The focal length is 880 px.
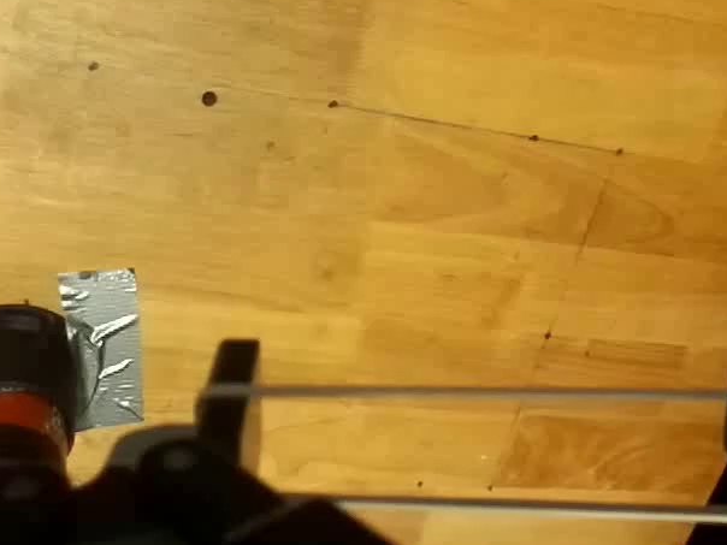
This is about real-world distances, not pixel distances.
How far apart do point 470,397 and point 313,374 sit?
0.404 feet

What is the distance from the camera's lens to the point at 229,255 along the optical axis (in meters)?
0.585

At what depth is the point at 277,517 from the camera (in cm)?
9.6

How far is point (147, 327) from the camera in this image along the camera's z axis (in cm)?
59.7

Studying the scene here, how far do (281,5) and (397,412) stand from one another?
327mm

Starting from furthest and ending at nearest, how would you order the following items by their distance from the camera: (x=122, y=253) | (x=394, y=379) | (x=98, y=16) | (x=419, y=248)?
(x=394, y=379), (x=419, y=248), (x=122, y=253), (x=98, y=16)

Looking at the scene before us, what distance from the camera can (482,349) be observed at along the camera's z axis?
67.6cm

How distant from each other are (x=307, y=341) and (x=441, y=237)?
0.121 metres

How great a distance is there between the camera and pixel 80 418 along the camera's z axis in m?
0.587

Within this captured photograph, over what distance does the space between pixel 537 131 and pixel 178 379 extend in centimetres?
30.2

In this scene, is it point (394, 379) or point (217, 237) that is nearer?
point (217, 237)

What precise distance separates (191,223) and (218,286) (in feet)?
0.171

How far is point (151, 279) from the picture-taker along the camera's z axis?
579 mm

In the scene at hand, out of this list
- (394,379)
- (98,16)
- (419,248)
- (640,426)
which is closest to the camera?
(98,16)

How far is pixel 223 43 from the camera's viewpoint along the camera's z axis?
51.1 centimetres

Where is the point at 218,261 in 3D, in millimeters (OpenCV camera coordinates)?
(-97, -7, 585)

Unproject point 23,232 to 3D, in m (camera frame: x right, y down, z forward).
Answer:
(-0.211, -0.025, 0.540)

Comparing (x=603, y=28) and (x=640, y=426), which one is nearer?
(x=603, y=28)

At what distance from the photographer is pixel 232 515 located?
3.93 inches

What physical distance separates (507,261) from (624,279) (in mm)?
100

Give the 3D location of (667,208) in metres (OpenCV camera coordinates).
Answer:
(0.221, -0.047, 0.652)

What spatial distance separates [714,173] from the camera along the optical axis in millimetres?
646

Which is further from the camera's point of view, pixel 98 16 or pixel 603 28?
pixel 603 28
